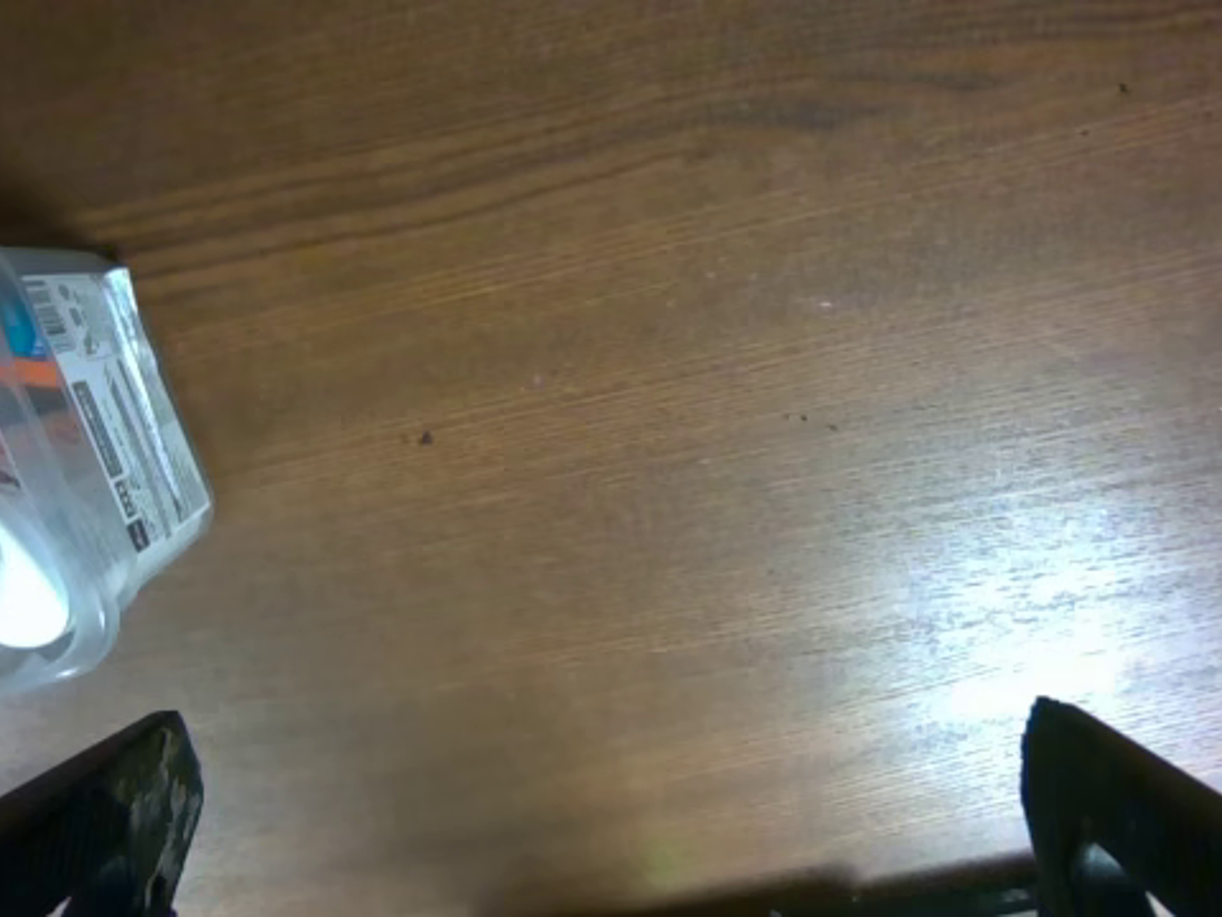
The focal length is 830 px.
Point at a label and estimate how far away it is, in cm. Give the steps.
Position in the image: (123, 411)
Opposite edges: (73, 276), (170, 539)
Apparent span = √((170 - 73)² + (539 - 276)²) = 280 px
Actual span ≈ 9.0 cm
Distance = focal length × actual span / apparent span = 830 × 9.0 / 280 = 26.7 cm
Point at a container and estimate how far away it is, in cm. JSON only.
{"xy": [62, 403], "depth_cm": 23.6}
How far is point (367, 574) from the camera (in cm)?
32.9
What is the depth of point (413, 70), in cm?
28.2
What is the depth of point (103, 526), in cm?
23.8
